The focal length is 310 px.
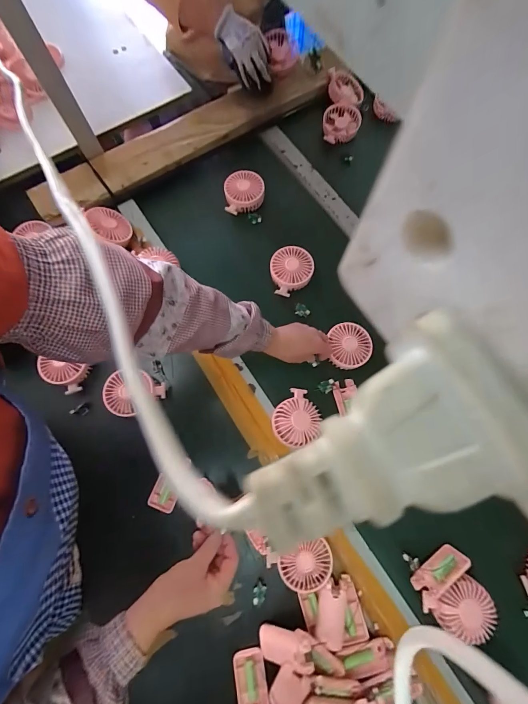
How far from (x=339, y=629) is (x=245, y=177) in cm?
84.4

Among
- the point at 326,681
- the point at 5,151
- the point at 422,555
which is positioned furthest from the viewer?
the point at 5,151

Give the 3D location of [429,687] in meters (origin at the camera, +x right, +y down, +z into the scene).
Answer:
(0.256, 0.520, 0.486)

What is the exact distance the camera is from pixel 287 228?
2.411ft

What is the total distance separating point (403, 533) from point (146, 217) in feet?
2.78

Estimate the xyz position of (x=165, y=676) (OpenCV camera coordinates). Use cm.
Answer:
(-17.9, 58.6, 56.6)

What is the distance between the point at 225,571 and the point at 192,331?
299 mm

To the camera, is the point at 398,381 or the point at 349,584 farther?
the point at 398,381

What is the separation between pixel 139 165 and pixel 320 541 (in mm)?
852

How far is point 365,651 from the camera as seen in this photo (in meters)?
0.51

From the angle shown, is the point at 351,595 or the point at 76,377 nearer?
the point at 351,595

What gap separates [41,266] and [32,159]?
710 mm

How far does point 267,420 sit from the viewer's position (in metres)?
0.60

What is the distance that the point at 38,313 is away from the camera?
9.61 inches

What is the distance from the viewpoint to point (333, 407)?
0.61 m

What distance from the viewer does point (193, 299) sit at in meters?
0.37

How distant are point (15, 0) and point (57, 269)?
1.732 ft

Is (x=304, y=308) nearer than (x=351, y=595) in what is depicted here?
No

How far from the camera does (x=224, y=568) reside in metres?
0.39

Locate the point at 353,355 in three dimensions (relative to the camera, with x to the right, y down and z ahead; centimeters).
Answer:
(17.1, 0.7, 59.6)

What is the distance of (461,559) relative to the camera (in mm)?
516

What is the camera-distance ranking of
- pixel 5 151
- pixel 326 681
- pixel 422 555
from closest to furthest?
pixel 326 681, pixel 422 555, pixel 5 151

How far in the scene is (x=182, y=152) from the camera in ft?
2.42
